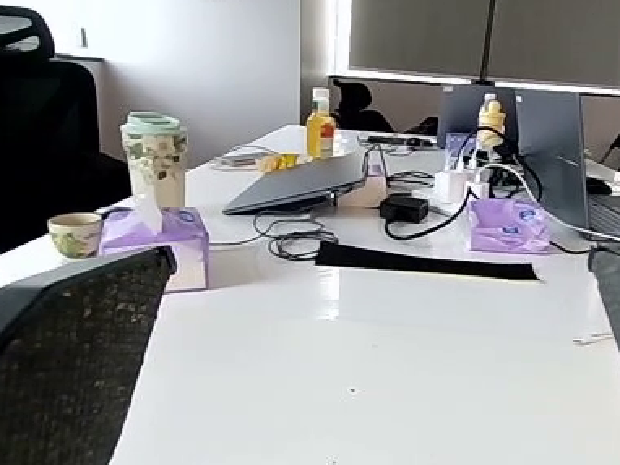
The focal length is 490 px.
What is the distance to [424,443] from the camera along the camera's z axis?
32.2 cm

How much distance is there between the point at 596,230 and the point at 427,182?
1.355 ft

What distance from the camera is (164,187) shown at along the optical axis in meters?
0.751

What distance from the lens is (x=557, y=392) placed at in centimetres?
37.3

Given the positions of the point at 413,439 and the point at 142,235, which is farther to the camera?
the point at 142,235

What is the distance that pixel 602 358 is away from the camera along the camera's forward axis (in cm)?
41.8

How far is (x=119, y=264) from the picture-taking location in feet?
0.271

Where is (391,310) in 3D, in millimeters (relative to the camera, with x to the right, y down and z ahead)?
(86, 81, 504)

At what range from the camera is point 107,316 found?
7.8 cm

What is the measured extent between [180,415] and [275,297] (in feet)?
0.632

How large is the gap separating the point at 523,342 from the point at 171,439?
1.024ft

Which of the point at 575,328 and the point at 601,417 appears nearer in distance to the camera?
the point at 601,417

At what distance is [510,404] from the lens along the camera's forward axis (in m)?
0.361

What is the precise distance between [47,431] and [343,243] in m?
0.599

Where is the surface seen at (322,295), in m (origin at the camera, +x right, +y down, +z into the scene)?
(0.014, 0.069, 0.536)

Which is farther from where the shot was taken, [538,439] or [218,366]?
[218,366]

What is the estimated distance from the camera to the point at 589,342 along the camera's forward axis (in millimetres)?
446

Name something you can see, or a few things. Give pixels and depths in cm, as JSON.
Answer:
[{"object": "cup", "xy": [156, 159], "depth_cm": 73.3}]
